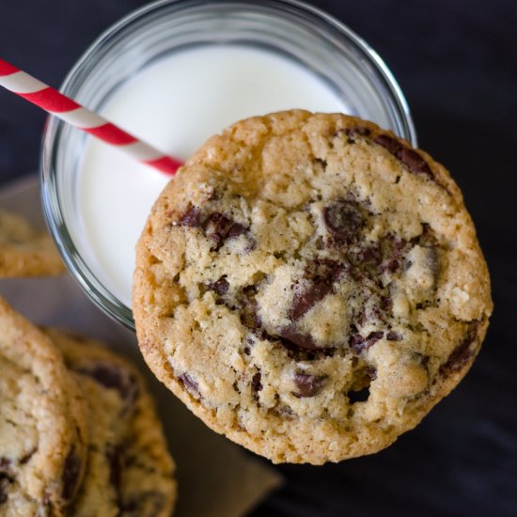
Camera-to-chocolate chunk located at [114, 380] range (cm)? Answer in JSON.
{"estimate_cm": 30.7}
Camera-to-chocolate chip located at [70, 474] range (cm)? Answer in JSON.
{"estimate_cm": 27.5}
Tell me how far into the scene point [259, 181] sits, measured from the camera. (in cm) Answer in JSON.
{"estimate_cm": 25.3}
